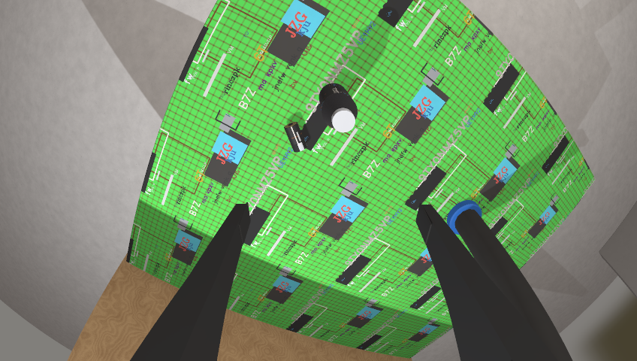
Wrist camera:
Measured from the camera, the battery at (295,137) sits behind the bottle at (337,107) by 5.1 inches.
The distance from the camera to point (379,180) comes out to 23.1 inches.
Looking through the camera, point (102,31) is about 38.2 inches away.
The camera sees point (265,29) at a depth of 17.4 inches.
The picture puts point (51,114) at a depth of 44.1 inches.
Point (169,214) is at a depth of 24.0 inches.
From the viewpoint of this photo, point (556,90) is 46.4 inches away.
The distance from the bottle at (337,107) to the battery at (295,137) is 5.8 inches.
